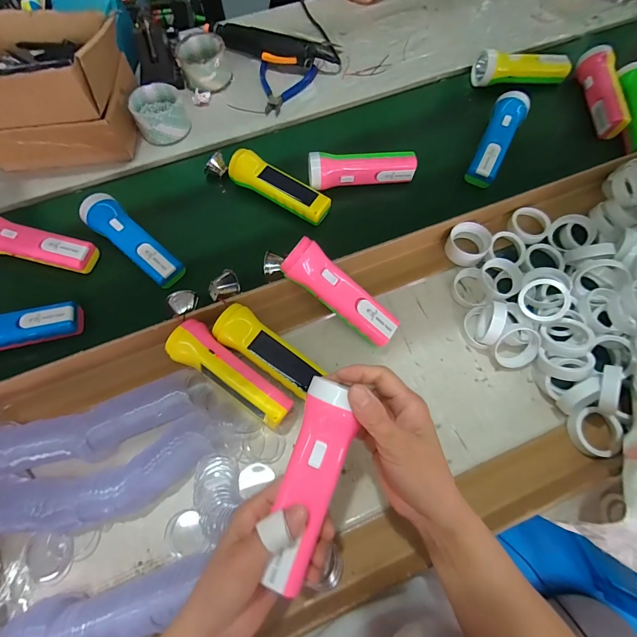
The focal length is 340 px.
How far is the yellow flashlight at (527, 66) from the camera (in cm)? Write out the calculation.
Edges: (470, 71), (572, 65)
Actual size parallel to the image plane ≈ 18.0 cm
Size in the image = sqrt((572 - 470)^2 + (71 - 65)^2) = 102 px
Distance from the camera = focal length * actual size / size in the image = 340 * 18.0 / 102 = 60.0 cm
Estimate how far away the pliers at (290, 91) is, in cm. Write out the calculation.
Edges: (259, 73), (317, 73)
Actual size parallel to the image plane ≈ 10.5 cm
Size in the image = 317 - 259 = 58 px
Distance from the camera = focal length * actual size / size in the image = 340 * 10.5 / 58 = 61.6 cm
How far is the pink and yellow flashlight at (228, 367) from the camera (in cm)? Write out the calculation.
Edges: (174, 331), (285, 417)
Actual size parallel to the image plane ≈ 16.2 cm
Size in the image = sqrt((285 - 174)^2 + (417 - 331)^2) = 140 px
Distance from the camera = focal length * actual size / size in the image = 340 * 16.2 / 140 = 39.3 cm
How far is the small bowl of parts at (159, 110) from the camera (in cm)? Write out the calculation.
Edges: (145, 84), (174, 144)
Actual size parallel to the image plane ≈ 10.9 cm
Size in the image = sqrt((174 - 145)^2 + (144 - 84)^2) = 67 px
Distance from the camera = focal length * actual size / size in the image = 340 * 10.9 / 67 = 55.3 cm
